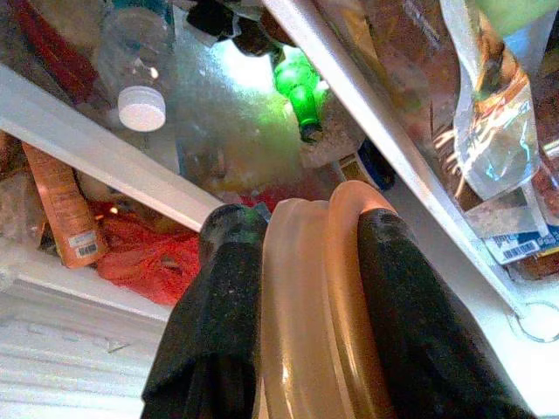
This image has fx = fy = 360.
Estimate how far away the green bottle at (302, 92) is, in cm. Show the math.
Physical size ≈ 12.2 cm
Opposite edges: (281, 50), (321, 128)
Size in pixels = √((321 - 281)² + (128 - 50)²) = 88 px
Depth = focal length × physical size / size in pixels = 360 × 12.2 / 88 = 49.9 cm
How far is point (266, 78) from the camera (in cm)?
52.2
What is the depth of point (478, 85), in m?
0.139
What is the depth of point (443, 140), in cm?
16.2
